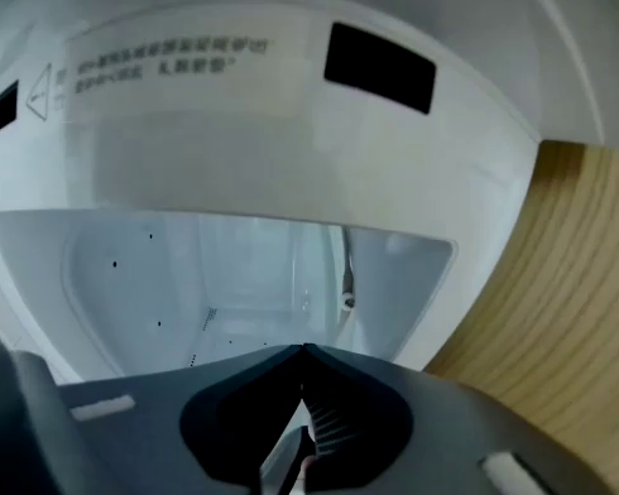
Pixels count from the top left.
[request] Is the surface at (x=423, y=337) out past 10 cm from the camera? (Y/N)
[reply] N
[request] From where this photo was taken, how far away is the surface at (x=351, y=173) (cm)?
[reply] 3.2 cm
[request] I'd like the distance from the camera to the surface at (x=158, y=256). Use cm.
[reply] 18.3 cm
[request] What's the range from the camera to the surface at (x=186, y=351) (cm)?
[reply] 22.6 cm
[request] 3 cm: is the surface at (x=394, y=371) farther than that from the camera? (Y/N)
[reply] Y
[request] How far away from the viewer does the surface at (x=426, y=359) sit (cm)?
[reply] 6.8 cm
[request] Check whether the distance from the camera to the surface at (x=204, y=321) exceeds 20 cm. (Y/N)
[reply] Y
